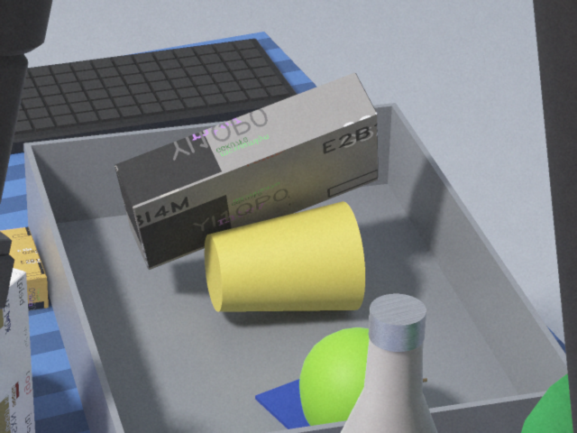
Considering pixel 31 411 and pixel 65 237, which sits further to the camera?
pixel 65 237

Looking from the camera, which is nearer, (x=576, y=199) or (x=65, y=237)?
(x=576, y=199)

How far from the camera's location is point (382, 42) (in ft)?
10.96

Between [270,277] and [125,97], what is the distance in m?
0.36

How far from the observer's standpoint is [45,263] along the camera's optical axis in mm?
1458

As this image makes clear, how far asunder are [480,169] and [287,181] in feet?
5.25

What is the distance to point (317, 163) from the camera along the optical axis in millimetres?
1399

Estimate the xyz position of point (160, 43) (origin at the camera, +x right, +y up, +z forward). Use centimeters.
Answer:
(-21.6, 29.2, 331.9)

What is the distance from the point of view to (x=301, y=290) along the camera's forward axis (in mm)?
1397

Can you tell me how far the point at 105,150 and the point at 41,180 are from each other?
81 millimetres

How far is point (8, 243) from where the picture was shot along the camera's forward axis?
680 mm

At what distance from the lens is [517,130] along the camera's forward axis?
308.3 centimetres

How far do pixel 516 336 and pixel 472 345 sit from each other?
0.212ft

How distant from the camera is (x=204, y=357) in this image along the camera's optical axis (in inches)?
54.75

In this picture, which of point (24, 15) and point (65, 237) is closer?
point (24, 15)

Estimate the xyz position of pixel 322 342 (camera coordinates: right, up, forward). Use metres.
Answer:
(0.022, -0.082, 1.285)

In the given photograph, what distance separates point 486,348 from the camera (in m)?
1.41
